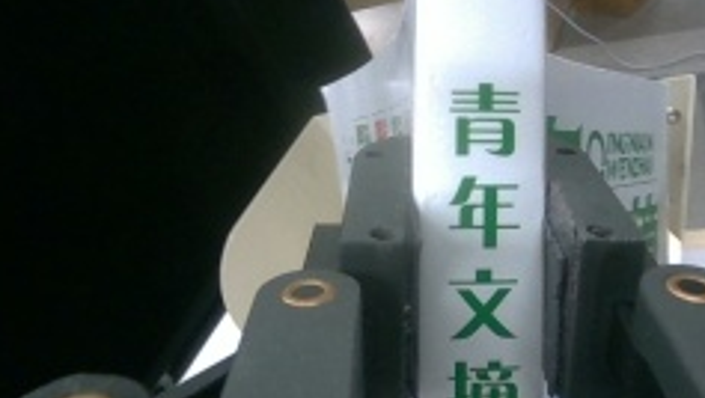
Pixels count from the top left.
(1) For my depth test, please say which of the spot at (575, 40) and the spot at (477, 57) is the farther object. Answer in a sentence.
Solution: Of the two, the spot at (575, 40) and the spot at (477, 57), the farther is the spot at (575, 40).
(2) Is the spot at (176, 34) at less than 3.3 feet from the camera? Write 1 for yes and 0 for no.
Solution: 0
(3) the depth at the spot at (49, 25)? Answer in a sentence.
Solution: From the lens, the spot at (49, 25) is about 4.2 feet away.
(4) Depth estimate for the spot at (400, 378), please. Answer in a sentence.
Solution: The spot at (400, 378) lies at roughly 0.3 feet from the camera.
(5) Determine the distance from the spot at (49, 25) to the spot at (477, 57). Answer in a sentence.
Solution: A string stretched from the spot at (49, 25) to the spot at (477, 57) would measure 4.5 feet.
(6) The spot at (60, 268) is how far from the camera? Answer in a sentence.
Solution: In this image, the depth of the spot at (60, 268) is roughly 4.3 feet.
